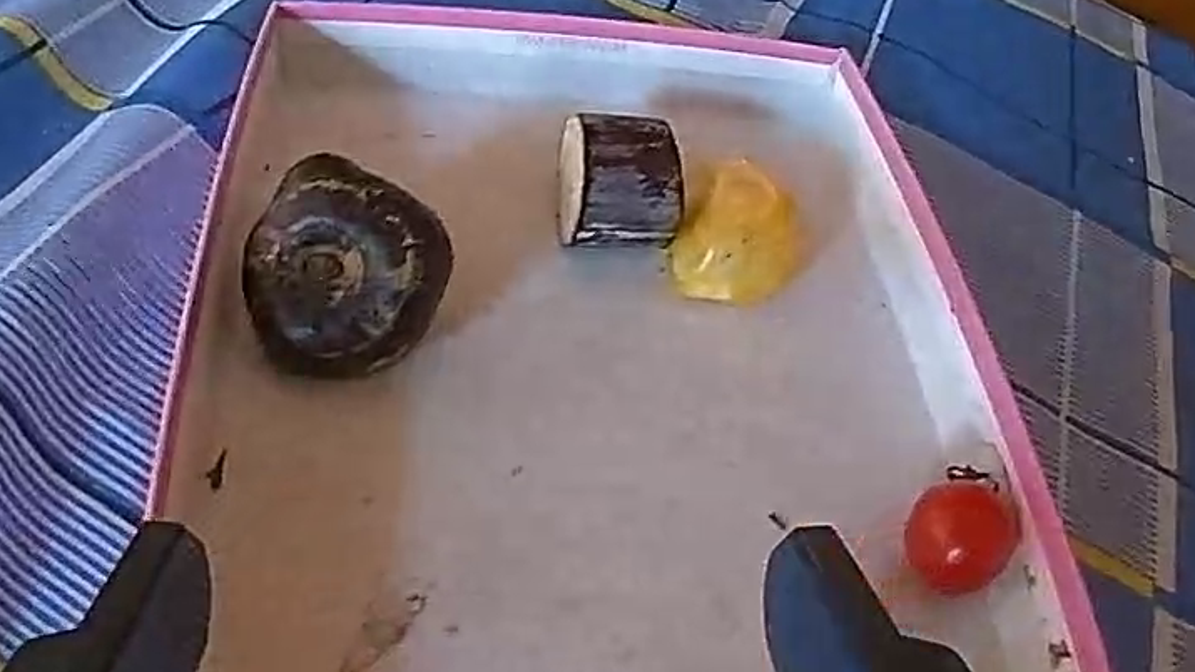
**Question:** How much jaw opening does the dark lumpy fruit at pixel x=345, y=266 require (centimeters)? Number only.
**Answer:** 4.7

**Question:** What's the 3D distance the dark lumpy fruit at pixel x=345, y=266 to the red fruit at pixel x=960, y=537 (centimeters)? Number only.
**Answer:** 15.1

**Question:** Estimate depth: the dark lumpy fruit at pixel x=345, y=266. Report lengths in centimeters. Number only.
**Answer:** 23.2

